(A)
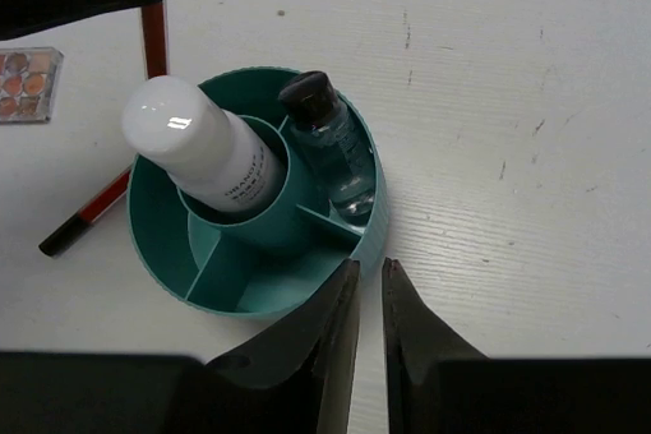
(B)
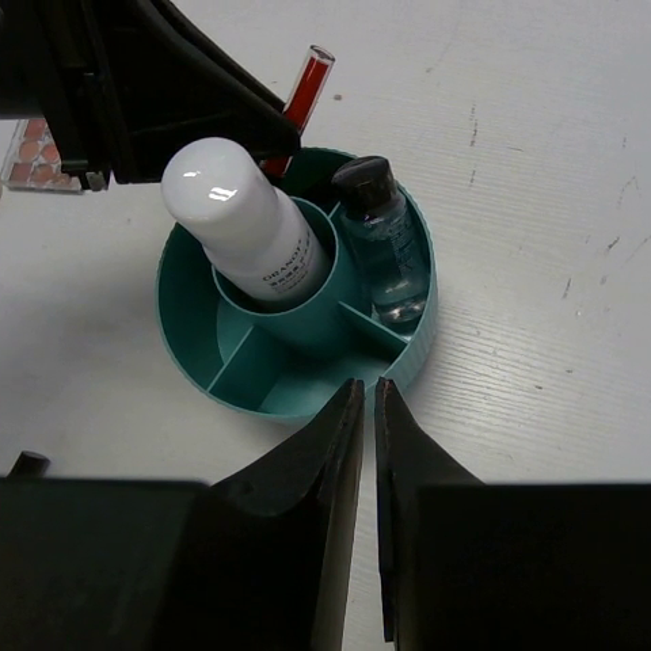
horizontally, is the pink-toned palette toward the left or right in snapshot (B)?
Left
